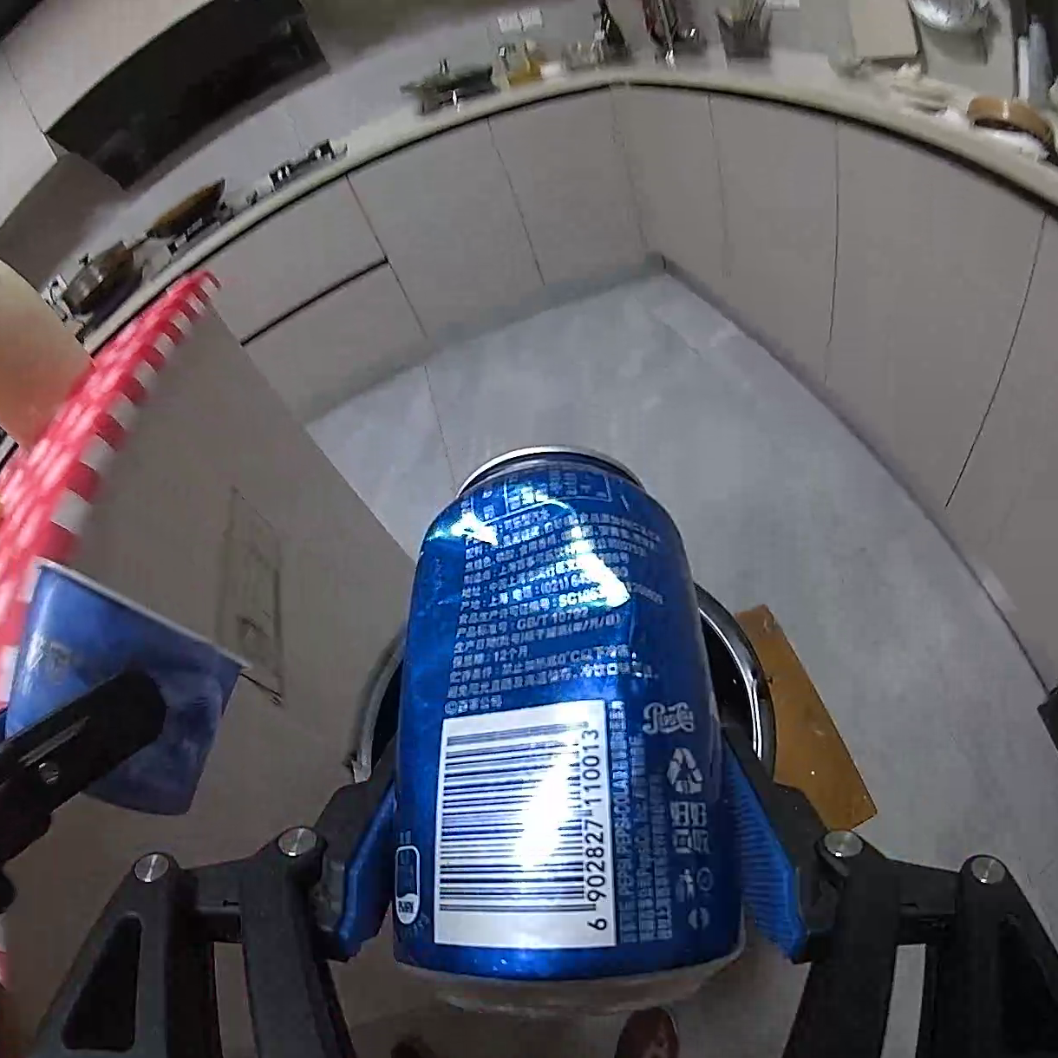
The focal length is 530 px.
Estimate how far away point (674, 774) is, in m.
0.080
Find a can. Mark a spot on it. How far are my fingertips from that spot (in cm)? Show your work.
Where the fingertips would meet: at (570, 744), depth ≈ 12.9 cm
Can: at (568, 866), depth ≈ 6.7 cm
Ahead = object depth - fingertip depth = 6.7 - 12.9 = -6.2 cm
Right of the fingertips ≈ -0.1 cm
Down from the fingertips ≈ 0.1 cm
Straight-line distance = sqrt(ahead^2 + right^2 + down^2) = sqrt((-6.2)^2 + (-0.1)^2 + 0.1^2) = 6.2 cm
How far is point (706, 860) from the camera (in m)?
0.075
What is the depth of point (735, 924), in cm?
7.5
